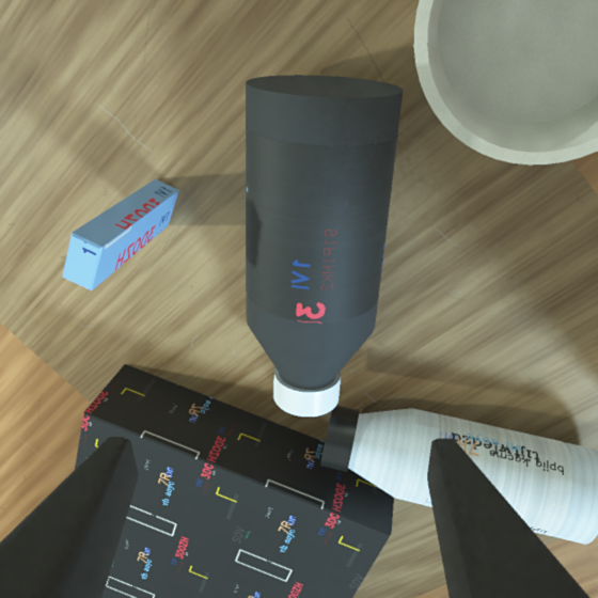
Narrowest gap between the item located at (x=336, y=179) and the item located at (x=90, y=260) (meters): 0.040
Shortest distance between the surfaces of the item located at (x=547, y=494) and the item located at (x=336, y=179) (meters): 0.011
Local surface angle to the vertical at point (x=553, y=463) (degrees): 21
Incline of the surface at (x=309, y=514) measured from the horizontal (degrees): 0
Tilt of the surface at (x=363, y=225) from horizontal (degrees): 46
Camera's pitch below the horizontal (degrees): 61
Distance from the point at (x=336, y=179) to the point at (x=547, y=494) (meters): 0.166
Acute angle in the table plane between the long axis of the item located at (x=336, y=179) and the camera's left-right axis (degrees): 88
